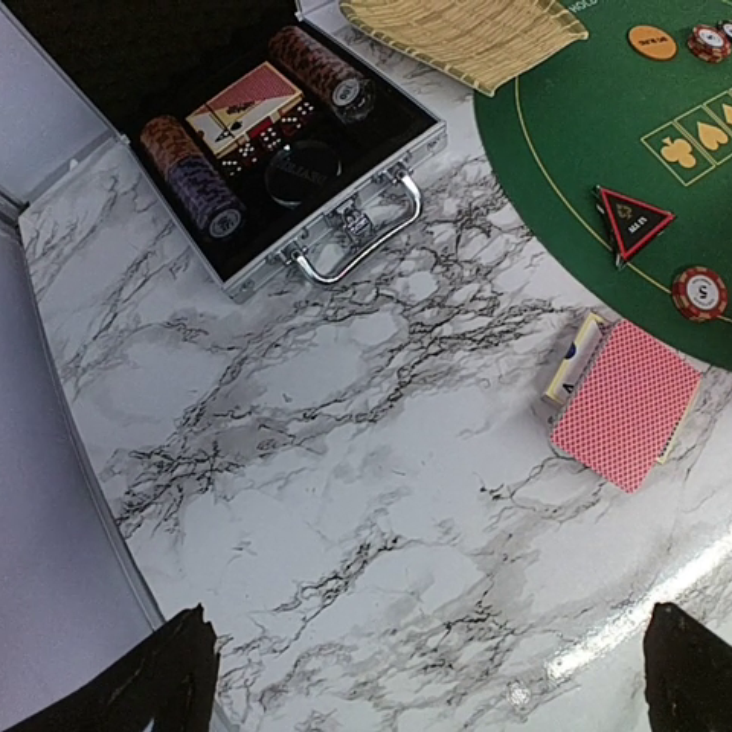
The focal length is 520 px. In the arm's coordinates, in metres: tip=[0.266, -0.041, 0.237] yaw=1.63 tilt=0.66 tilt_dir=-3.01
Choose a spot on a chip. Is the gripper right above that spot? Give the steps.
Chip: at (699, 293)
Going straight down, the gripper lands at: (451, 541)
Offset right in the image ≈ 0.184 m
Offset up in the image ≈ 0.160 m
Image right, in the arm's axes = (cos(yaw), sin(yaw)) = (cos(1.63), sin(1.63)) = (-0.059, 0.998)
Image up, in the arm's axes = (-sin(yaw), cos(yaw)) = (-0.998, -0.059)
Move = offset right × image right + offset up × image up = 0.184 × (-0.059, 0.998) + 0.160 × (-0.998, -0.059) = (-0.171, 0.174) m
New position = tip + move = (0.266, -0.041) + (-0.171, 0.174) = (0.095, 0.133) m
Length of the move = √((-0.171)² + 0.174²) = 0.244 m
Lined up (within 0.02 m)? 0.244 ≥ 0.02, so no
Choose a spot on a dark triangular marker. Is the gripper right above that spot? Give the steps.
Dark triangular marker: at (638, 221)
Going straight down, the gripper lands at: (451, 541)
Offset right in the image ≈ 0.145 m
Offset up in the image ≈ 0.217 m
Image right, in the arm's axes = (cos(yaw), sin(yaw)) = (cos(1.63), sin(1.63)) = (-0.059, 0.998)
Image up, in the arm's axes = (-sin(yaw), cos(yaw)) = (-0.998, -0.059)
Move = offset right × image right + offset up × image up = 0.145 × (-0.059, 0.998) + 0.217 × (-0.998, -0.059) = (-0.225, 0.132) m
New position = tip + move = (0.266, -0.041) + (-0.225, 0.132) = (0.041, 0.091) m
Length of the move = √((-0.225)² + 0.132²) = 0.261 m
Lined up (within 0.02 m)? 0.261 ≥ 0.02, so no
